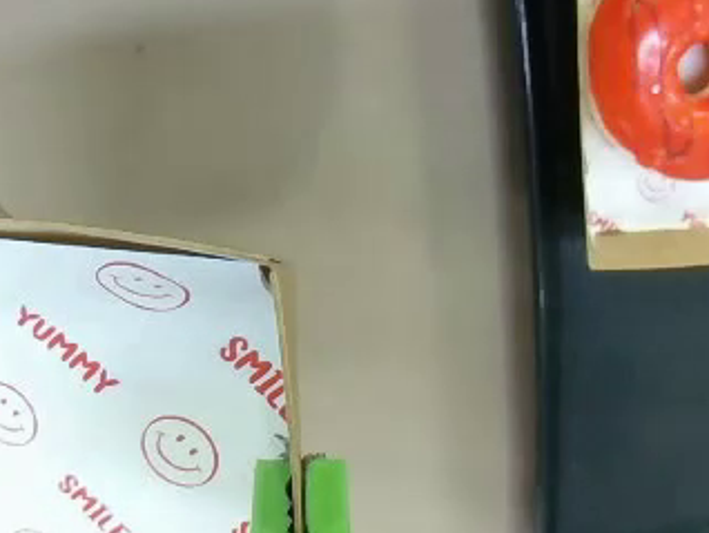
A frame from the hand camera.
> nearer the camera? the box at column 41, row 431 or point column 328, row 179
The box at column 41, row 431 is closest.
> What distance separates point column 645, row 527 from the camera?
It's roughly 40.3 centimeters from the lens.
> how far away is point column 328, row 179 from point column 431, row 527
I get 18.8 centimeters.
> What distance is point column 105, row 447 from the camera at?
Its depth is about 15.3 centimeters.
> What's the camera's distance to point column 431, row 527?
Its depth is about 39.9 centimeters.
> How far does the camera sit from point column 18, row 315?
It's about 14.5 centimeters away.
